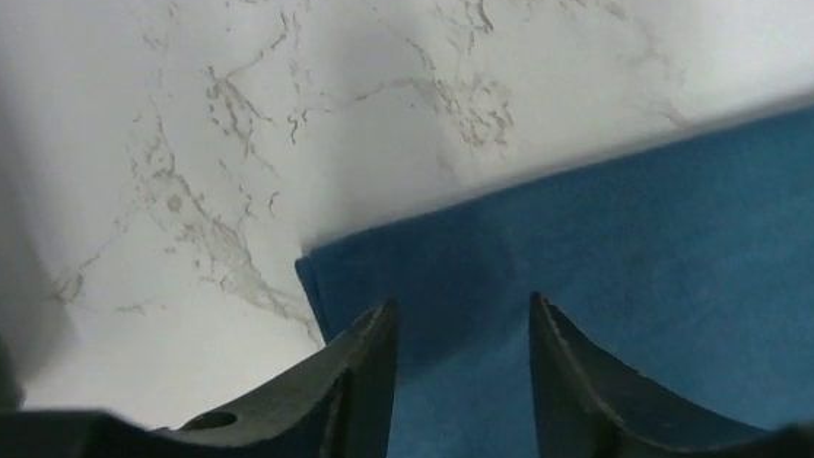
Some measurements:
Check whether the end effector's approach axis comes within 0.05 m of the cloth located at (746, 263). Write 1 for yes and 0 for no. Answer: 0
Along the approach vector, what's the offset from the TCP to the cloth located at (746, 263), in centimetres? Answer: 1.9
